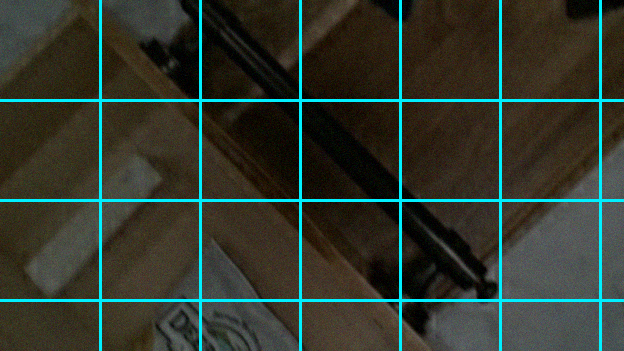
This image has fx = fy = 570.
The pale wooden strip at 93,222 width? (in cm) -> ~2.8 centimeters.
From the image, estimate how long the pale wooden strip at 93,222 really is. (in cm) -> ~11.0 centimeters.
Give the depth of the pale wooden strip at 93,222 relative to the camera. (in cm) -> ~40.0 centimeters.
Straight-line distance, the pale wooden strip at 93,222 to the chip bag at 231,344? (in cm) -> ~12.9 centimeters.
